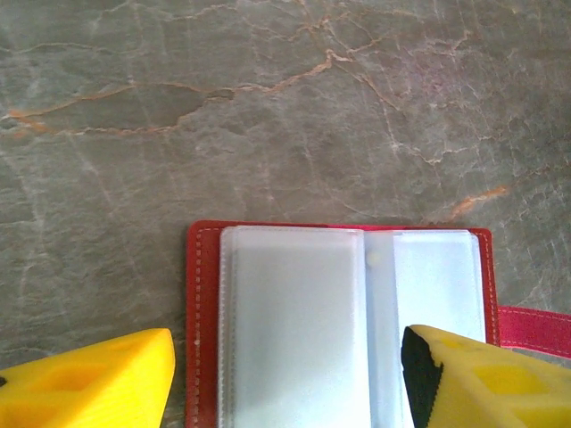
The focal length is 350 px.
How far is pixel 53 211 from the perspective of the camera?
108 mm

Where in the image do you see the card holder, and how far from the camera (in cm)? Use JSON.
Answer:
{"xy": [339, 294], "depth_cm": 13.3}

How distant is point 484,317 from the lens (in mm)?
175

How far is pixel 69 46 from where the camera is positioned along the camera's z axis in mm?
115

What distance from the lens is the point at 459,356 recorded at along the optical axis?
0.071 m

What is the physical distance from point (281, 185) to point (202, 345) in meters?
0.067

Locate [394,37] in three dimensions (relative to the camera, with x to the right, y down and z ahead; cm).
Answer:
(5.9, -9.3, 18.2)

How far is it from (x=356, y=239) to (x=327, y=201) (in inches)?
0.86

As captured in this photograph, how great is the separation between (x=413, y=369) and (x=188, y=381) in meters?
0.071

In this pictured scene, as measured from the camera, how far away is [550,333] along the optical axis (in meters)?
0.178

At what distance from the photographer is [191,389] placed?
113 mm

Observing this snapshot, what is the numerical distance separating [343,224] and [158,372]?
96mm

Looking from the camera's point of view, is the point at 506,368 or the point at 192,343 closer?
the point at 506,368

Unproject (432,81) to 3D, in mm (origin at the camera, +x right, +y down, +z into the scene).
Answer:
(83, -73, 191)

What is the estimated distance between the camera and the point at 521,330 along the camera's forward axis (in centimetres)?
18.2

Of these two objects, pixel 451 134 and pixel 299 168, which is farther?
pixel 451 134

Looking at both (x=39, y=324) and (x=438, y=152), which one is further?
(x=438, y=152)

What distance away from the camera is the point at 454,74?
0.657 feet
